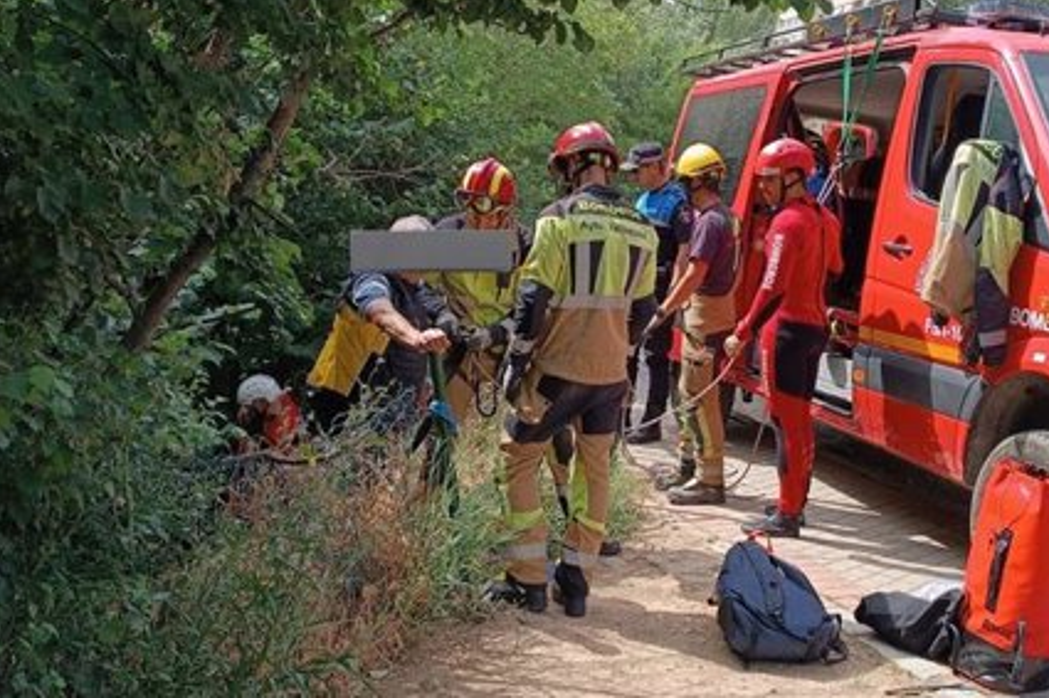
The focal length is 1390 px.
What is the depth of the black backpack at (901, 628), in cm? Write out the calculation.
Edges: (853, 612), (959, 612)
Physical size ≈ 36.6 cm
Size in the image = 959 - 853 = 106 px
Distance = focal length · physical size / size in the image = 1390 · 36.6 / 106 = 479.9 cm
